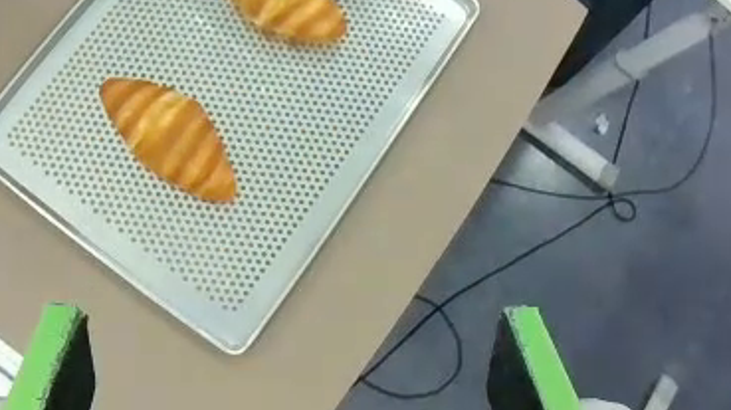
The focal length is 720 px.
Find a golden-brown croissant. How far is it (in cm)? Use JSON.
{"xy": [163, 125], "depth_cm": 58.2}
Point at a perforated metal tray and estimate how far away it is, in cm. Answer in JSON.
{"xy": [308, 119], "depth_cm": 64.7}
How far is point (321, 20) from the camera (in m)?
0.634
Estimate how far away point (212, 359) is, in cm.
59.0
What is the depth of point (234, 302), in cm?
60.1
